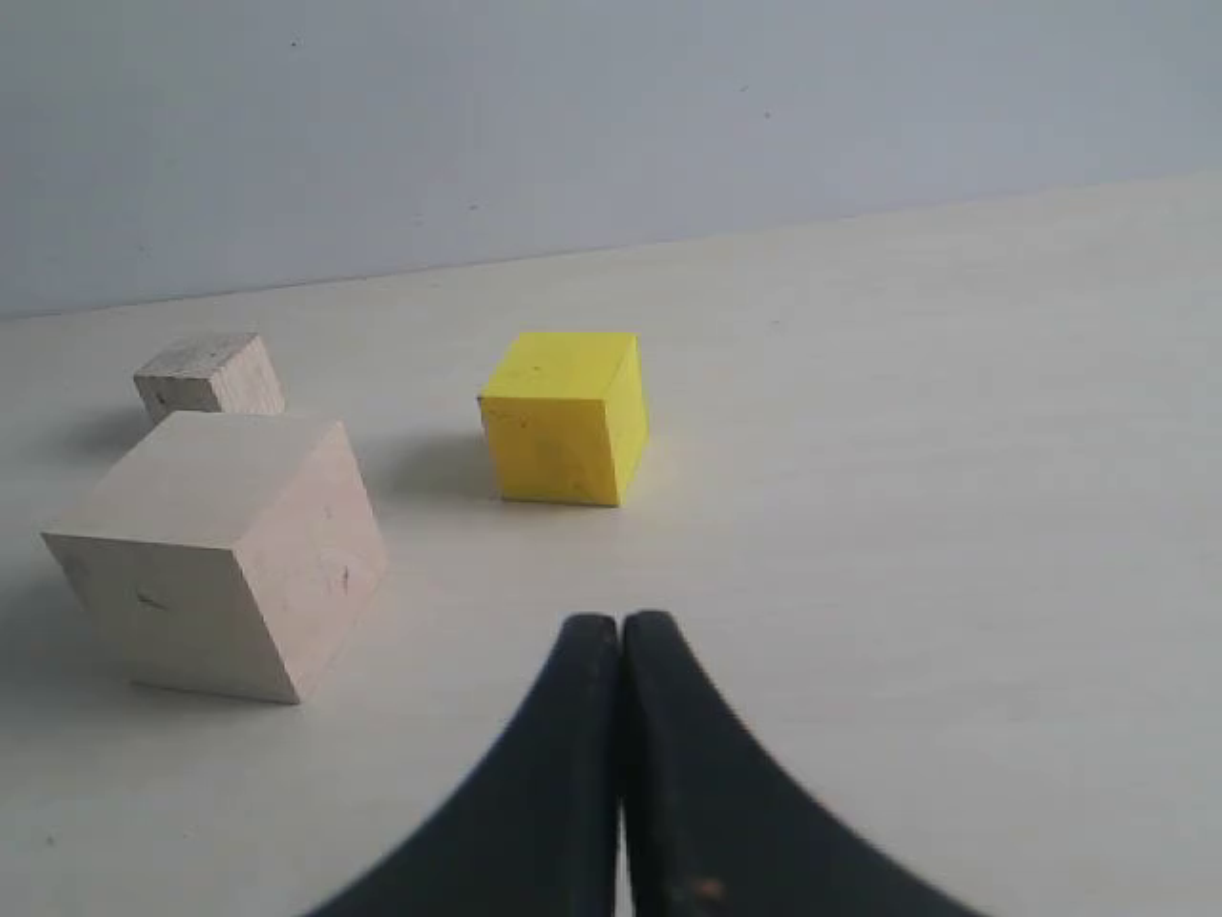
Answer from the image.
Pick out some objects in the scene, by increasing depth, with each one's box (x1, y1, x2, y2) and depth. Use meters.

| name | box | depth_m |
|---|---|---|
| beige block | [44, 413, 386, 703] | 0.320 |
| yellow block | [479, 332, 647, 506] | 0.413 |
| beige block | [134, 332, 284, 422] | 0.494 |

